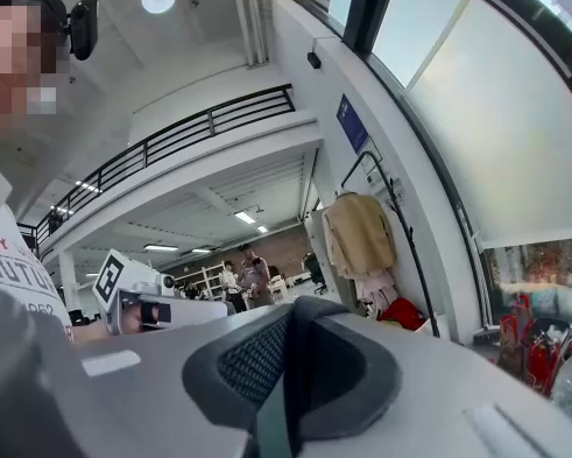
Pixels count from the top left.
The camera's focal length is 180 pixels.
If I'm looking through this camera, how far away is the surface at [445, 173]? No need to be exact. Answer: Around 0.9 m
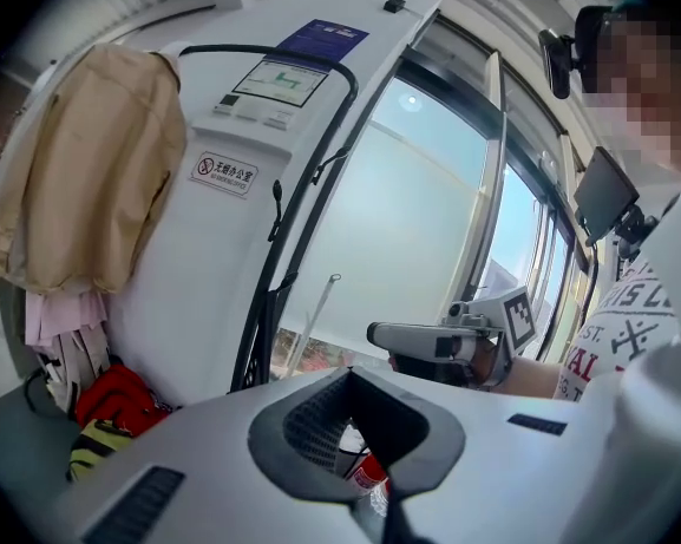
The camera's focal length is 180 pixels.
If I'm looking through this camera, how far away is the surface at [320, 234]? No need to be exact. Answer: Around 0.9 m
